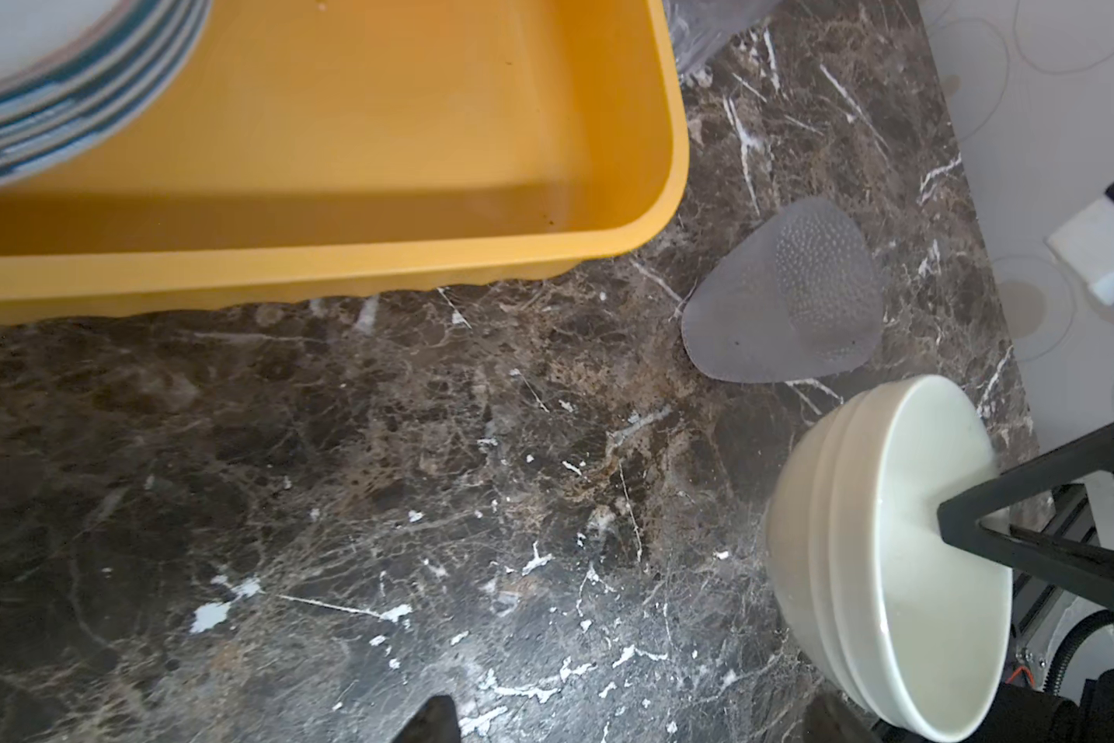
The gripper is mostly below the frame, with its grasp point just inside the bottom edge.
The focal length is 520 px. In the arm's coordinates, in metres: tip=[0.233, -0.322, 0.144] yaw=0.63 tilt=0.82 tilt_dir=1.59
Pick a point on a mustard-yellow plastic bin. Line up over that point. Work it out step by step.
Mustard-yellow plastic bin: at (377, 124)
Where the gripper would land: (447, 622)
Offset right in the picture: about -0.039 m
Offset up in the picture: about 0.186 m
Picture right, in the arm's axes = (cos(yaw), sin(yaw)) = (cos(0.63), sin(0.63)) = (0.808, 0.589)
Picture up, in the arm's axes = (-sin(yaw), cos(yaw)) = (-0.589, 0.808)
Move = offset right * picture right + offset up * picture up = -0.039 * (0.808, 0.589) + 0.186 * (-0.589, 0.808) = (-0.141, 0.127) m
Goal = tip + move = (0.233, -0.322) + (-0.141, 0.127) = (0.092, -0.195) m
Length of the move = sqrt((-0.141)^2 + 0.127^2) = 0.190 m
Lined up already (within 0.02 m)? 0.190 >= 0.02, so no
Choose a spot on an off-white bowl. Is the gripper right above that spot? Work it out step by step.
Off-white bowl: at (901, 577)
Where the gripper would land: (447, 622)
Offset right in the picture: about 0.168 m
Offset up in the picture: about 0.013 m
Picture right, in the arm's axes = (cos(yaw), sin(yaw)) = (cos(0.63), sin(0.63)) = (0.808, 0.589)
Picture up, in the arm's axes = (-sin(yaw), cos(yaw)) = (-0.589, 0.808)
Move = offset right * picture right + offset up * picture up = 0.168 * (0.808, 0.589) + 0.013 * (-0.589, 0.808) = (0.128, 0.109) m
Goal = tip + move = (0.233, -0.322) + (0.128, 0.109) = (0.361, -0.213) m
Length of the move = sqrt(0.128^2 + 0.109^2) = 0.168 m
Lined up (within 0.02 m)? 0.168 >= 0.02, so no
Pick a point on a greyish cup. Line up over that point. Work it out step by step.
Greyish cup: at (781, 301)
Where the gripper would land: (447, 622)
Offset right in the picture: about 0.108 m
Offset up in the picture: about 0.119 m
Picture right, in the arm's axes = (cos(yaw), sin(yaw)) = (cos(0.63), sin(0.63)) = (0.808, 0.589)
Picture up, in the arm's axes = (-sin(yaw), cos(yaw)) = (-0.589, 0.808)
Move = offset right * picture right + offset up * picture up = 0.108 * (0.808, 0.589) + 0.119 * (-0.589, 0.808) = (0.017, 0.160) m
Goal = tip + move = (0.233, -0.322) + (0.017, 0.160) = (0.250, -0.162) m
Length of the move = sqrt(0.017^2 + 0.160^2) = 0.161 m
Lined up already (within 0.02 m)? 0.161 >= 0.02, so no
